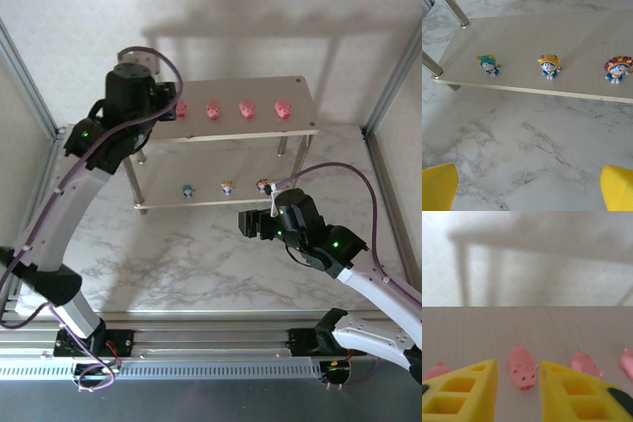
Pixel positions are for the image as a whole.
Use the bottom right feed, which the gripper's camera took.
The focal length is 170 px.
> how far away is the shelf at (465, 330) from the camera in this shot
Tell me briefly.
It's about 23.3 cm away.
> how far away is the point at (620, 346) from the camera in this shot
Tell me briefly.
It's about 27.7 cm away.
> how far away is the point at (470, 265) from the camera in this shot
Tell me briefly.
It's about 42.1 cm away.
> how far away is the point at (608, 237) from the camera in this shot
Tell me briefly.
It's about 42.8 cm away.
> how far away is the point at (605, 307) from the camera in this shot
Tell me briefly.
It's about 34.1 cm away.
